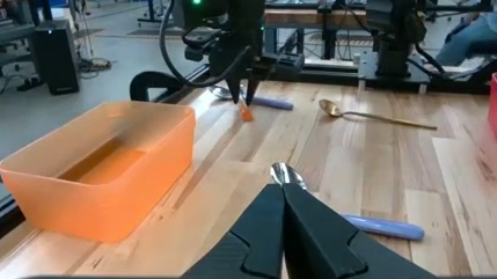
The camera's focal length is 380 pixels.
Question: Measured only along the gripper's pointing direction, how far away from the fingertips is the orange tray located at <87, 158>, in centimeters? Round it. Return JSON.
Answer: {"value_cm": 32}

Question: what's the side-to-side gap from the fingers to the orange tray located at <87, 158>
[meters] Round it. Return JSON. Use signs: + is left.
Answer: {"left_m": 0.21}

